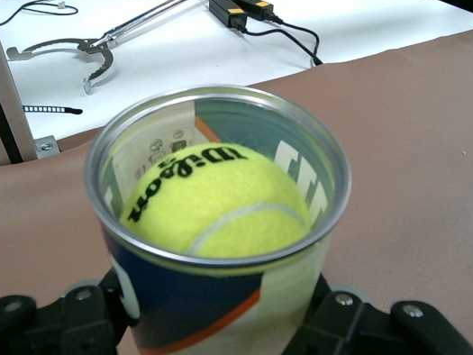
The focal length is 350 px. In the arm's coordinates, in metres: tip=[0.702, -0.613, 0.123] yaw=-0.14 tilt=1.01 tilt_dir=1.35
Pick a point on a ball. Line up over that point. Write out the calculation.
Ball: pixel (221, 203)
Going straight down, the gripper lands at: (218, 274)
Offset right in the image ≈ -0.003 m
Offset up in the image ≈ -0.008 m (as if seen from straight overhead; perspective puts the point's pixel above the landing spot)
Image right, in the arm's axes = (cos(yaw), sin(yaw)) = (cos(-0.14), sin(-0.14)) = (0.990, -0.140)
Image up, in the arm's axes = (-sin(yaw), cos(yaw)) = (0.140, 0.990)
Move = offset right × image right + offset up × image up = -0.003 × (0.990, -0.140) + (-0.008) × (0.140, 0.990) = (-0.004, -0.007) m
New position = tip + move = (0.702, -0.613) + (-0.004, -0.007) = (0.698, -0.620) m
Length of the move = √((-0.004)² + (-0.007)²) = 0.008 m
Lined up before the move (within 0.02 m)? 0.008 < 0.02, so yes
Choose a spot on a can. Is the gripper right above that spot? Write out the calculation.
Can: pixel (221, 284)
Going straight down, the gripper lands at: (218, 274)
Offset right in the image ≈ -0.002 m
Offset up in the image ≈ -0.042 m
Image right, in the arm's axes = (cos(yaw), sin(yaw)) = (cos(-0.14), sin(-0.14)) = (0.990, -0.140)
Image up, in the arm's axes = (-sin(yaw), cos(yaw)) = (0.140, 0.990)
Move = offset right × image right + offset up × image up = -0.002 × (0.990, -0.140) + (-0.042) × (0.140, 0.990) = (-0.008, -0.041) m
New position = tip + move = (0.702, -0.613) + (-0.008, -0.041) = (0.694, -0.654) m
Length of the move = √((-0.008)² + (-0.041)²) = 0.042 m
Lined up (within 0.02 m)? 0.042 ≥ 0.02, so no
